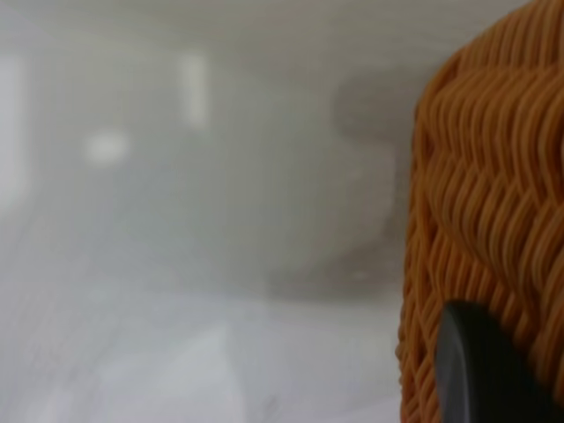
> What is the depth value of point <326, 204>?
21.9 centimetres
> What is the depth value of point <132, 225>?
19.2 centimetres
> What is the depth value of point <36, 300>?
18.6 centimetres
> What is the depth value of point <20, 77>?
16.7 centimetres
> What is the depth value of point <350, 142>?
21.5 centimetres
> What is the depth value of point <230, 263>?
21.0 centimetres
